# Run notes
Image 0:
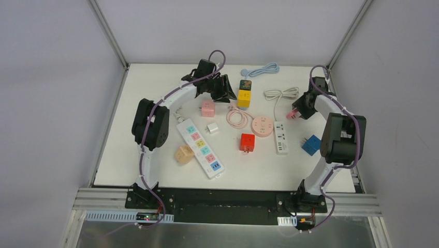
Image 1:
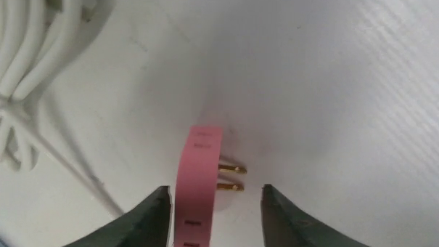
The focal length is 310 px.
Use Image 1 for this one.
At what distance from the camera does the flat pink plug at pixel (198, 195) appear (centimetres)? Somewhere near 13cm.
